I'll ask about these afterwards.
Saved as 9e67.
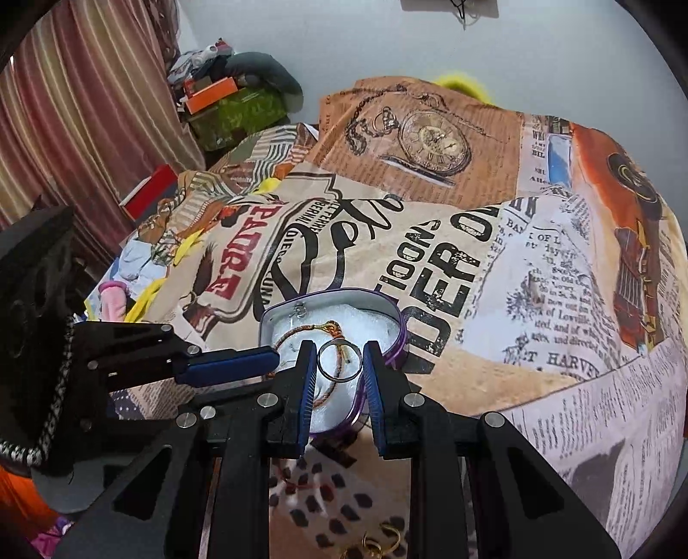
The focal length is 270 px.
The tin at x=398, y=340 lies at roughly 6.0 inches from the camera.
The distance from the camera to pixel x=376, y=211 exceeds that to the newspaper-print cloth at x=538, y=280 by 5.1 inches.
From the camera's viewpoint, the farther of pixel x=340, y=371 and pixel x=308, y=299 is pixel x=308, y=299.
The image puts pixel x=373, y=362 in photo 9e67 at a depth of 4.0 inches.
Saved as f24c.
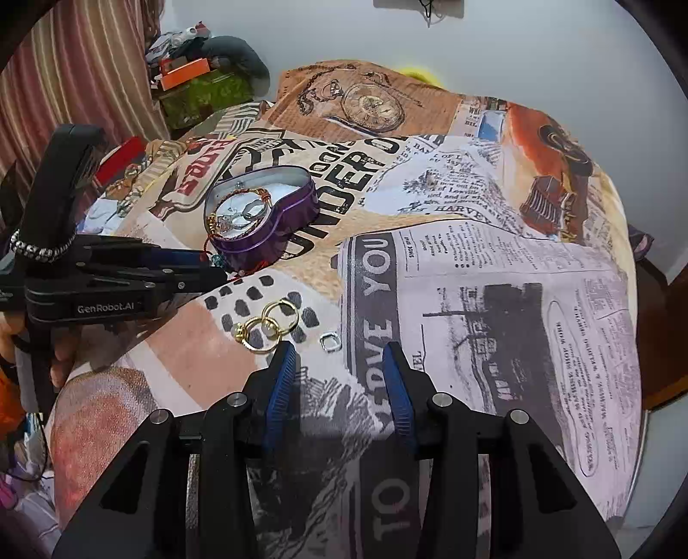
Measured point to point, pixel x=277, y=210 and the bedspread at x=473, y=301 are 6.0 inches apart.
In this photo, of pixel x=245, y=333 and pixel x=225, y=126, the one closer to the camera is pixel x=245, y=333.
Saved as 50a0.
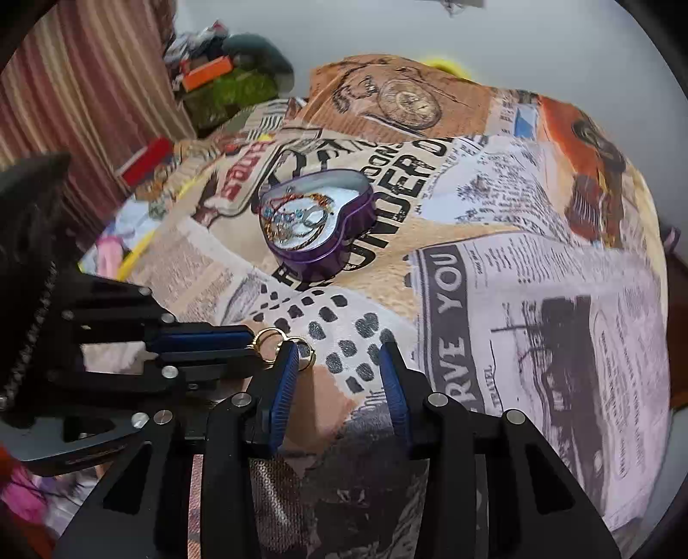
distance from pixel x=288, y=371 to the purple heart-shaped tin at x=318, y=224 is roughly 5.3 inches
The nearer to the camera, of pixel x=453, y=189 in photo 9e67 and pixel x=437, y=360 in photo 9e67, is pixel x=437, y=360 in photo 9e67.
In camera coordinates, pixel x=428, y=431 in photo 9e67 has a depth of 2.5 inches.
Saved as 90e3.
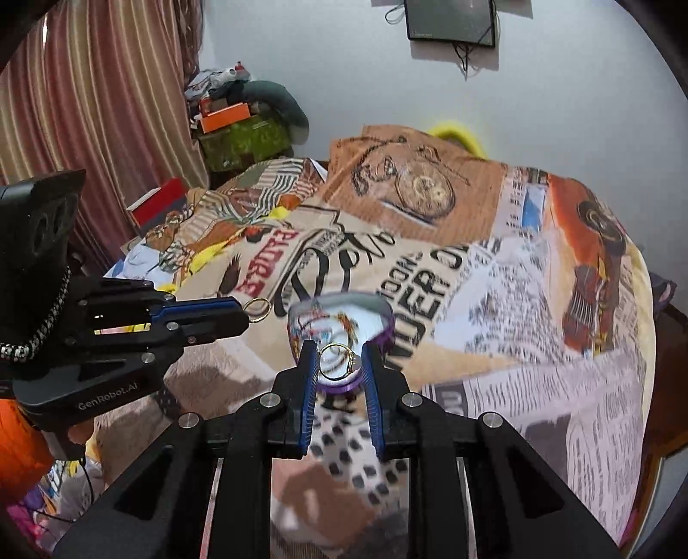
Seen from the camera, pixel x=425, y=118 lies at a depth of 42.8 inches.
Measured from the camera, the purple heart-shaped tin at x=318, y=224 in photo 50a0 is 8.1 inches away.
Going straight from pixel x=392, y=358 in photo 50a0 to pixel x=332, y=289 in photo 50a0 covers 2.7 inches.
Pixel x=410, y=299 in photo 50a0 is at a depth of 5.7 inches.
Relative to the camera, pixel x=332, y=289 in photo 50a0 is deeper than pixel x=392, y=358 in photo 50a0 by 2.2 inches.
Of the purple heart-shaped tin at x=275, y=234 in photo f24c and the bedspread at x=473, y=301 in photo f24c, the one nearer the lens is the bedspread.
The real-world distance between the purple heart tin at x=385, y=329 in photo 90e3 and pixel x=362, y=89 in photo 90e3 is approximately 55.8 inches.
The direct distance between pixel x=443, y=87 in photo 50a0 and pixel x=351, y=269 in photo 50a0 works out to 21.7 inches.
